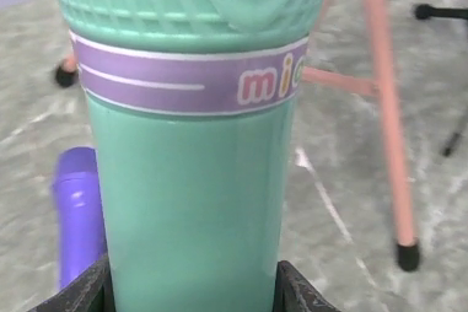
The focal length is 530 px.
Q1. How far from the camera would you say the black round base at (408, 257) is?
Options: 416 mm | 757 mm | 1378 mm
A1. 416 mm

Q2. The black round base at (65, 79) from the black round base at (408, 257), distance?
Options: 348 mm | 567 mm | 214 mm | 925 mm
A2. 348 mm

